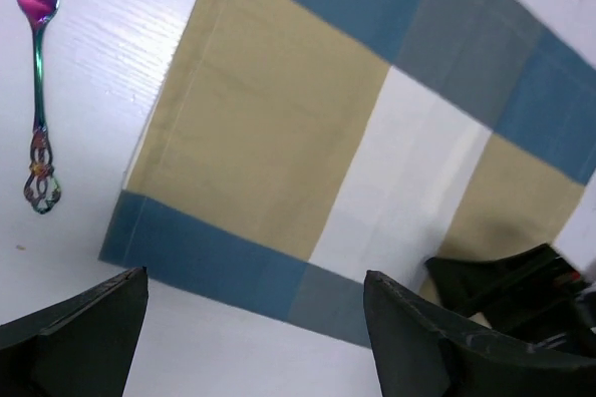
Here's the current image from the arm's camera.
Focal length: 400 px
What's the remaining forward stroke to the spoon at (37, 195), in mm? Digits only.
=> 134
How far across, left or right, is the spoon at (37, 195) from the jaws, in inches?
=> left: 6.9
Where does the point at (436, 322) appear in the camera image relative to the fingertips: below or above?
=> below
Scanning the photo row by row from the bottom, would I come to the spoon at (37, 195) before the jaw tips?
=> no
